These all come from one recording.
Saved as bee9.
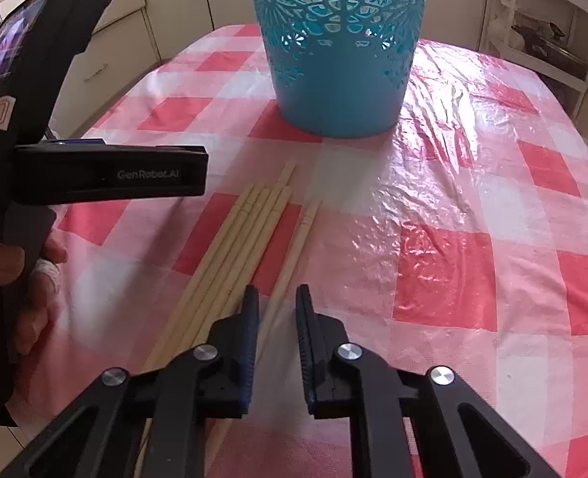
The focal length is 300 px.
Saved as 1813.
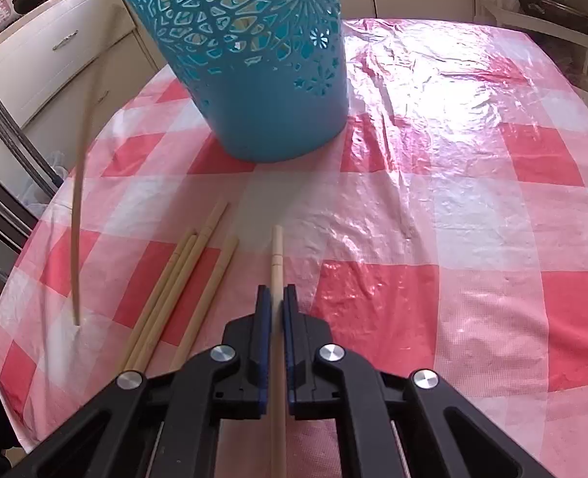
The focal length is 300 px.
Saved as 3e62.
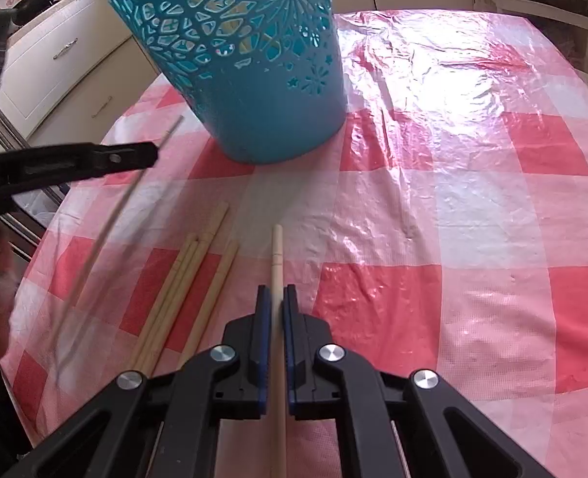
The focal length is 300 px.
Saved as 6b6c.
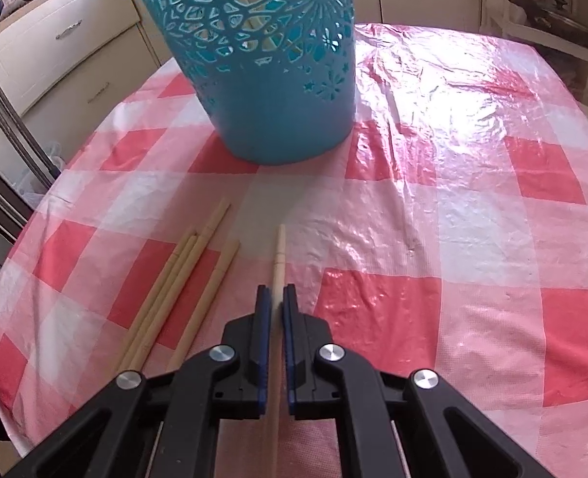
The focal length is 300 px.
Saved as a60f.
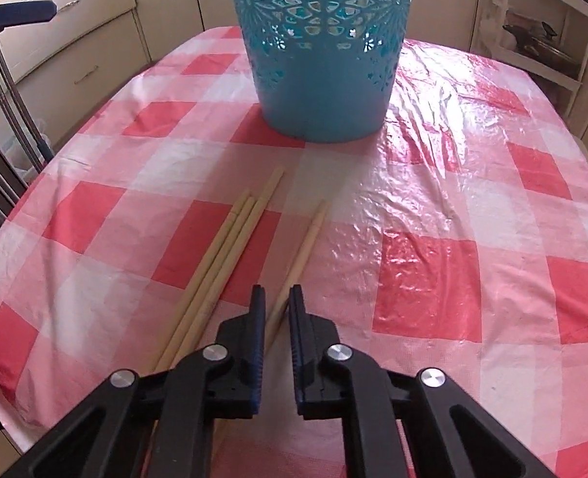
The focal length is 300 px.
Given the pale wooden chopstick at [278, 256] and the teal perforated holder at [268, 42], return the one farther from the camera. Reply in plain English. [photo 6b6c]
the pale wooden chopstick
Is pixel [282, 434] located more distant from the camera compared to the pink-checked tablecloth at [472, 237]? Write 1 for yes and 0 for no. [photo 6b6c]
0
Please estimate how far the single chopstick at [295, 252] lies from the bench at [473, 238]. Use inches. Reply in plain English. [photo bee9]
I get 3.9 inches.
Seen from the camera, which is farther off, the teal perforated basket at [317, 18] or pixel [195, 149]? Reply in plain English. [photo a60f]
Pixel [195, 149] is the farther one.
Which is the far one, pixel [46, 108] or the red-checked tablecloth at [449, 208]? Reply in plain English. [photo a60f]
The farther one is pixel [46, 108].
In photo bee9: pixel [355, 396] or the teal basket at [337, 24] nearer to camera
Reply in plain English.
That would be pixel [355, 396].
